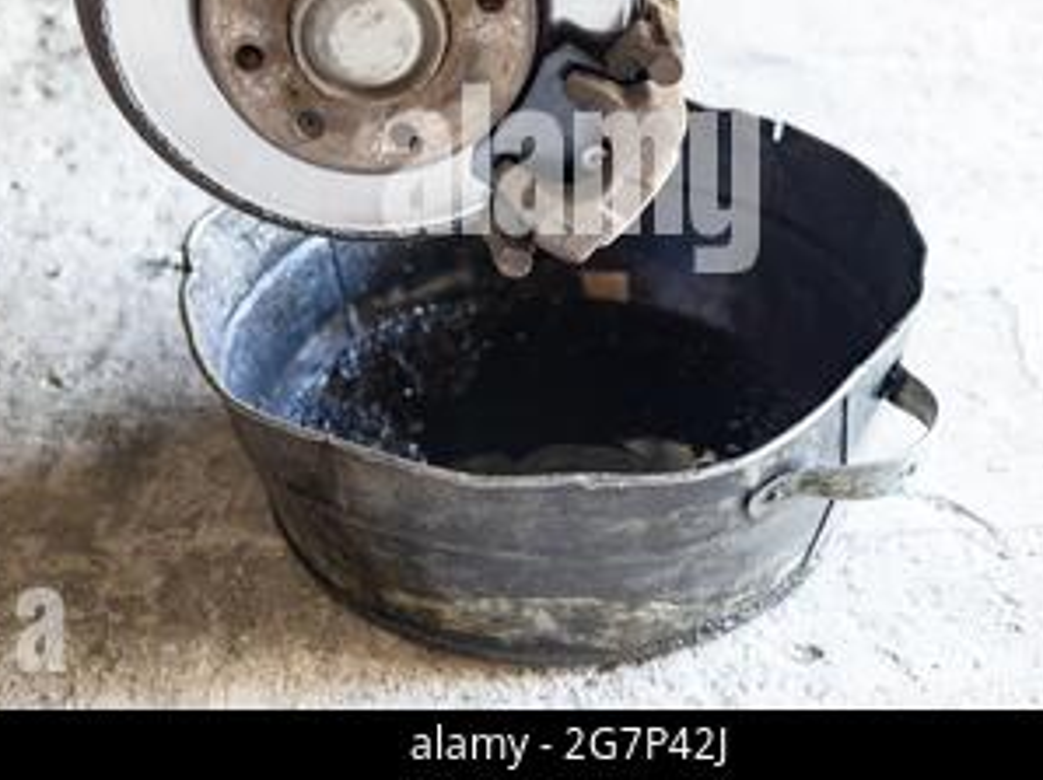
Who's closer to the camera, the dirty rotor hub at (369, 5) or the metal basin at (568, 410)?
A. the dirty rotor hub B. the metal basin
A
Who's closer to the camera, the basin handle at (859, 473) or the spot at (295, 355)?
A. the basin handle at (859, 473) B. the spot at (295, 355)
A
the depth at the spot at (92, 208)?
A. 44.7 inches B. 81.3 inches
B
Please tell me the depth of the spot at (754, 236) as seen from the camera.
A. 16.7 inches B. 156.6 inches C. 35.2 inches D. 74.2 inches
D
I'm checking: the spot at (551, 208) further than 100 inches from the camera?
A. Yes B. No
B
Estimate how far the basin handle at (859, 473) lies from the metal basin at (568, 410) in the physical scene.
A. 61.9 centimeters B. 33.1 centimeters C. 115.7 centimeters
B
